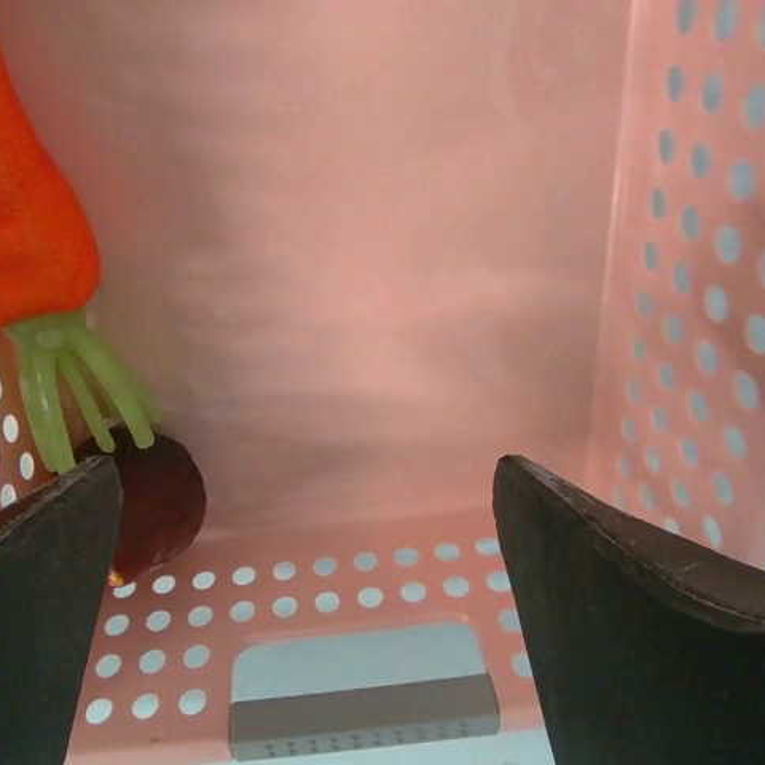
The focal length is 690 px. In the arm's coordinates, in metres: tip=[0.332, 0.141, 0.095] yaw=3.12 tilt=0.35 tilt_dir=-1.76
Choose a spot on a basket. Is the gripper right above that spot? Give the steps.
Basket: at (483, 219)
Going straight down, the gripper lands at: (292, 314)
Error right in the picture ≈ 0.056 m
Error up in the picture ≈ 0.030 m
Picture right, in the arm's axes = (cos(yaw), sin(yaw)) = (cos(3.12), sin(3.12)) = (-1.000, 0.022)
Picture up, in the arm's axes = (-sin(yaw), cos(yaw)) = (-0.022, -1.000)
Move = error right × picture right + error up × picture up = 0.056 × (-1.000, 0.022) + 0.030 × (-0.022, -1.000) = (-0.057, -0.029) m
New position = tip + move = (0.332, 0.141) + (-0.057, -0.029) = (0.275, 0.112) m
Distance to move = √((-0.057)² + (-0.029)²) = 0.064 m
Lined up (within 0.02 m)? 0.064 ≥ 0.02, so no
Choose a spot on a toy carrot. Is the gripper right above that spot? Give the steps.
Toy carrot: at (0, 227)
Going straight down, the gripper lands at: (292, 314)
Error right in the picture ≈ -0.070 m
Error up in the picture ≈ 0.041 m
Picture right, in the arm's axes = (cos(yaw), sin(yaw)) = (cos(3.12), sin(3.12)) = (-1.000, 0.022)
Picture up, in the arm's axes = (-sin(yaw), cos(yaw)) = (-0.022, -1.000)
Move = error right × picture right + error up × picture up = -0.070 × (-1.000, 0.022) + 0.041 × (-0.022, -1.000) = (0.069, -0.043) m
New position = tip + move = (0.332, 0.141) + (0.069, -0.043) = (0.401, 0.098) m
Distance to move = √(0.069² + (-0.043)²) = 0.081 m
Lined up (within 0.02 m)? 0.081 ≥ 0.02, so no
